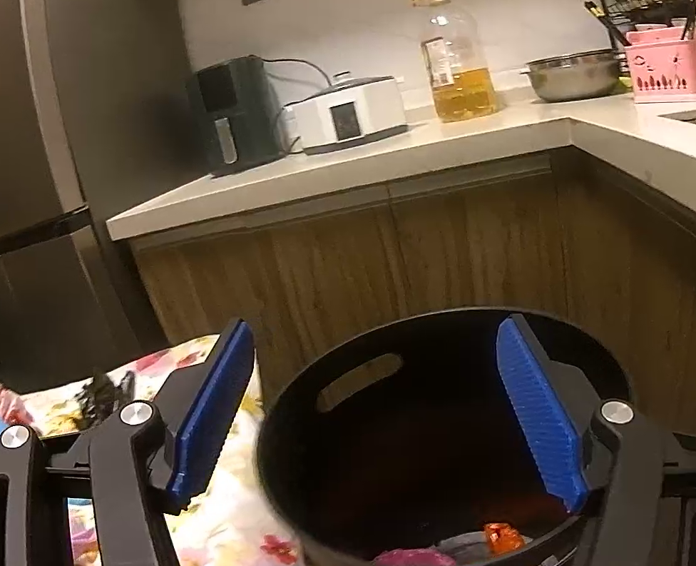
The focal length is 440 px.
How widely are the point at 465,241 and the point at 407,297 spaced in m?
0.154

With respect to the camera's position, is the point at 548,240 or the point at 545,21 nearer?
the point at 548,240

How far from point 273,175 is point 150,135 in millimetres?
502

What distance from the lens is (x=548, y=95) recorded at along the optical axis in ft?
3.037

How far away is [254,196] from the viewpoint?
2.610ft

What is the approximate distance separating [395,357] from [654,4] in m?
1.006

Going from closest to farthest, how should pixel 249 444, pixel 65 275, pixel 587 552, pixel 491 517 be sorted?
1. pixel 587 552
2. pixel 249 444
3. pixel 491 517
4. pixel 65 275

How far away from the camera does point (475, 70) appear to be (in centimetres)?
92.0

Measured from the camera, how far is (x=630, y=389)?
0.198 m

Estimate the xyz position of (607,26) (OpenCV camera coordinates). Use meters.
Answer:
(0.482, -0.461, 0.608)

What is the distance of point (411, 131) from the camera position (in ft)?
3.133

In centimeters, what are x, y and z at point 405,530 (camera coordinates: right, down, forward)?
(5.4, 25.8, 40.1)

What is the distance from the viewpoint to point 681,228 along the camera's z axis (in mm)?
352

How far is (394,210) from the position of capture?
2.511ft

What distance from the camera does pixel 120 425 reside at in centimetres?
7.4

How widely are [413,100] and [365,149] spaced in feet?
1.470

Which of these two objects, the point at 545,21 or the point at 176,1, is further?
the point at 176,1

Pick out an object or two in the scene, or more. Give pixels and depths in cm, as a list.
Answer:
- black round bin [305, 470]: 29.6 cm
